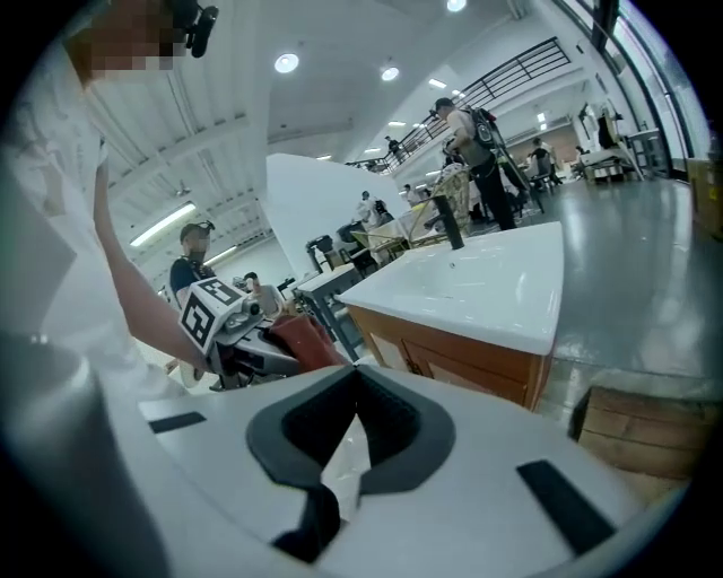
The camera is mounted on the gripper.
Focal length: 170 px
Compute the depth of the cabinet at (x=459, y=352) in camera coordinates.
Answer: 9.8 inches.
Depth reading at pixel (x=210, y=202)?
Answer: 98.5 inches.
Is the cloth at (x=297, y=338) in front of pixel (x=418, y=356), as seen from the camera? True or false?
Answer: True.
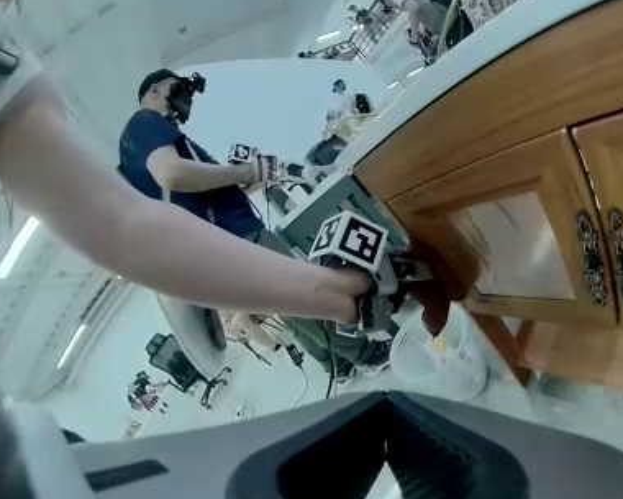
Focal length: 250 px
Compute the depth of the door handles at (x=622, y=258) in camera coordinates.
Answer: 4.5 inches.
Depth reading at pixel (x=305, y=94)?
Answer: 150.3 inches.
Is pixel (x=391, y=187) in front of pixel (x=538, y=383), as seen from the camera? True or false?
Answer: True.
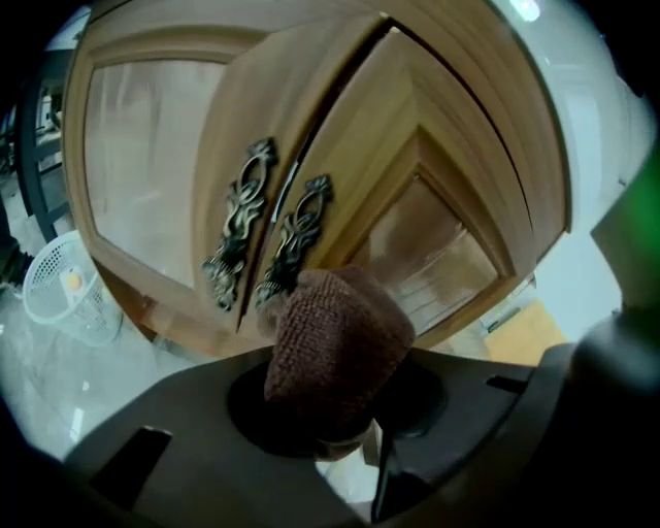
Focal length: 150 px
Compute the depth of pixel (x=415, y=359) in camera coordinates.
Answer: 3.0 inches.
